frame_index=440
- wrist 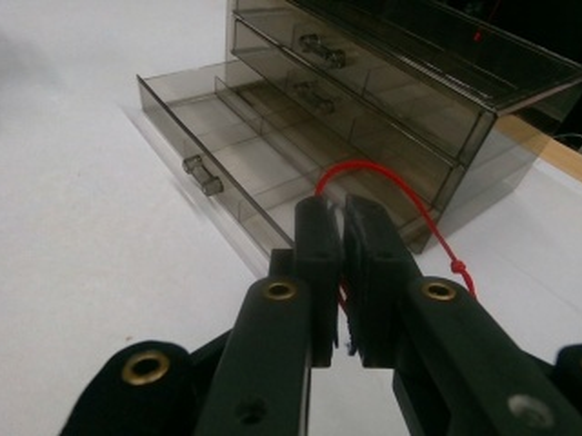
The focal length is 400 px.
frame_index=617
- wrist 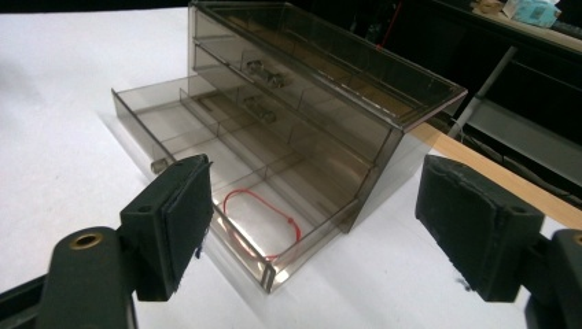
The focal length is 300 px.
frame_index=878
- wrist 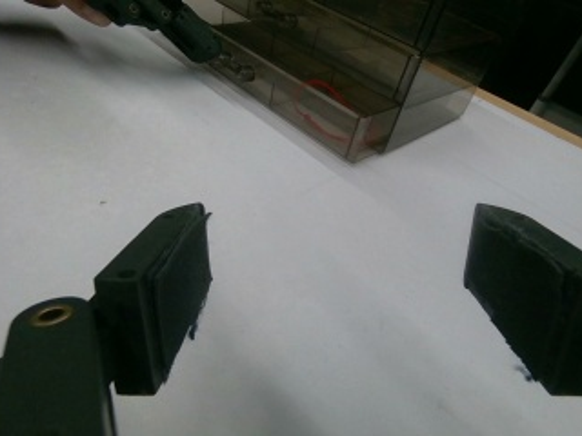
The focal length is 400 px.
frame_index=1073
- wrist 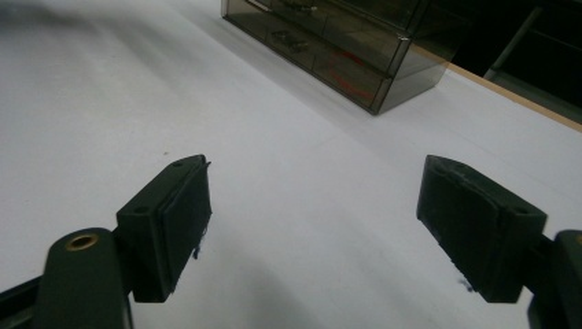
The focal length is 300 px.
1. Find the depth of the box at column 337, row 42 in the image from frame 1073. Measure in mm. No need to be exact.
258 mm
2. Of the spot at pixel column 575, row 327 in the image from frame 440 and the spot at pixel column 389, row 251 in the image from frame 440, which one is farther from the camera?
the spot at pixel column 575, row 327 in the image from frame 440
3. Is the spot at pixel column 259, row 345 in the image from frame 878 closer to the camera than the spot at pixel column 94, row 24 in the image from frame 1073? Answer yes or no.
yes
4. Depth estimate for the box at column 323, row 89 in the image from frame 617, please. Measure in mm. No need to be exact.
208 mm
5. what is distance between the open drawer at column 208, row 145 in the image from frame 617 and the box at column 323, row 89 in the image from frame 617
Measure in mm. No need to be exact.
131 mm
